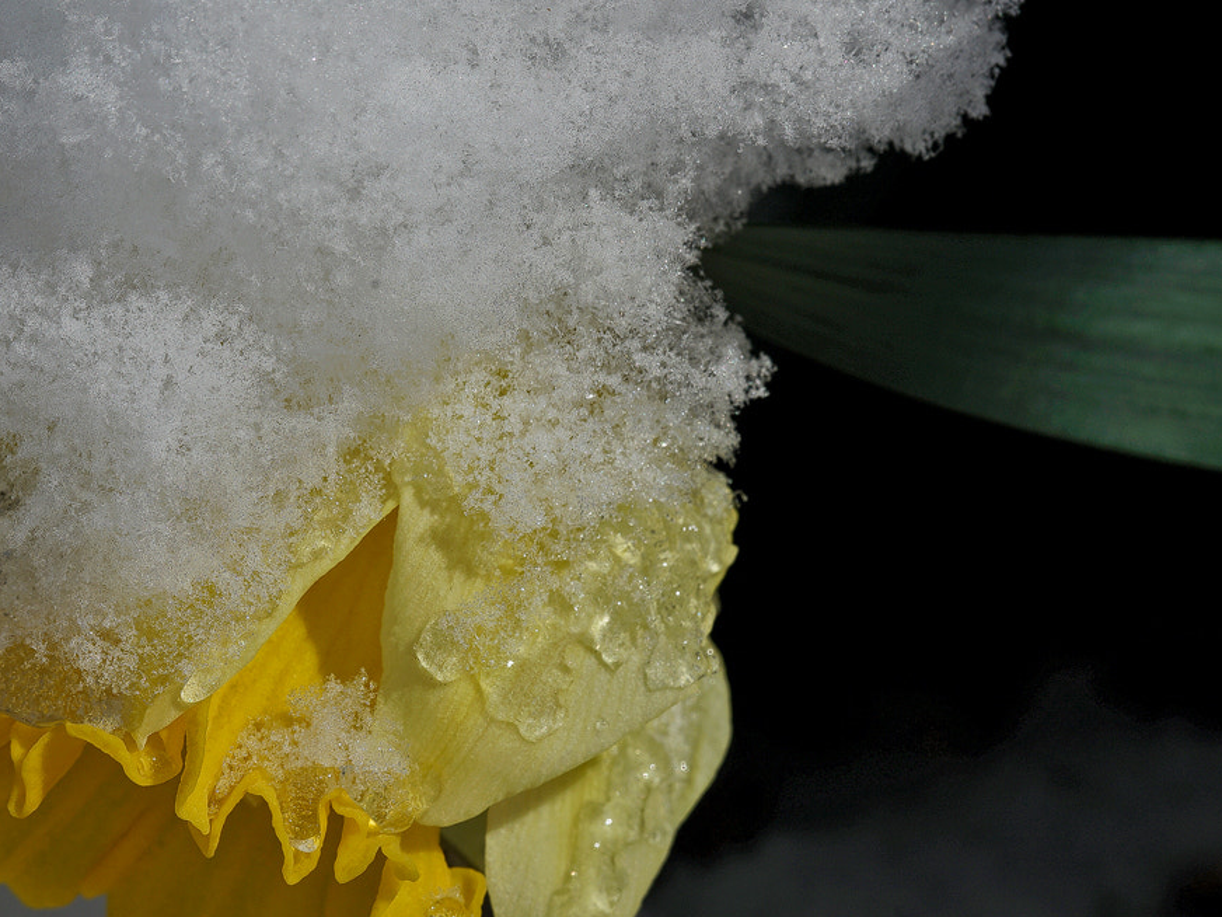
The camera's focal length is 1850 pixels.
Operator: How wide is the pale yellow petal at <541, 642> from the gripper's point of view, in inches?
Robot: 1.1 in, roughly.
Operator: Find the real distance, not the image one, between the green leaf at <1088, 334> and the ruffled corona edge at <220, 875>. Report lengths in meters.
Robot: Close to 0.081 m.
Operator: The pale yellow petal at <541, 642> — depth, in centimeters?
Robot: Depth: 13.1 cm.
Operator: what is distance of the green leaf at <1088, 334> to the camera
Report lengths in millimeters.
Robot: About 145 mm.
